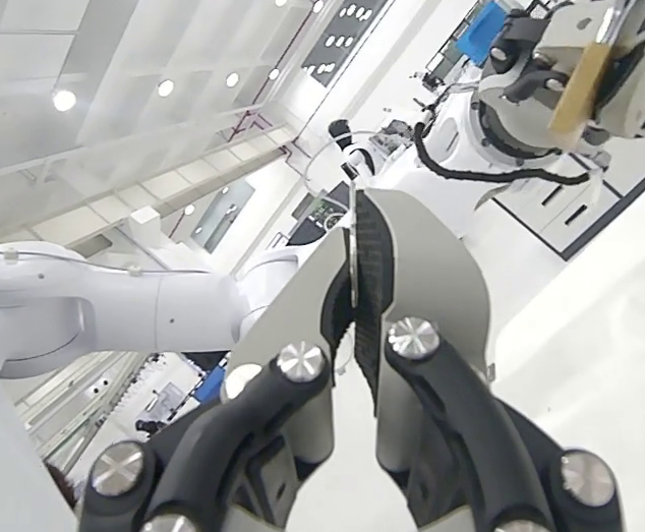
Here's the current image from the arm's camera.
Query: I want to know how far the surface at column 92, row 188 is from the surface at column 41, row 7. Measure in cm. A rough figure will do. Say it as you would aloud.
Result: Two hundred thirty-six centimetres
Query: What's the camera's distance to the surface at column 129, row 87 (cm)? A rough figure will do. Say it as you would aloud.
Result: Five hundred fifteen centimetres
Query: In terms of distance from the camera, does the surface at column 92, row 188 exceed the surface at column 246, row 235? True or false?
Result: False
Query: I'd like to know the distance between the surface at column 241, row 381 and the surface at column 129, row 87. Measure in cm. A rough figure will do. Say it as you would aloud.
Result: Five hundred eighty-one centimetres
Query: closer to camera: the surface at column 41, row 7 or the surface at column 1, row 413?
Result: The surface at column 1, row 413
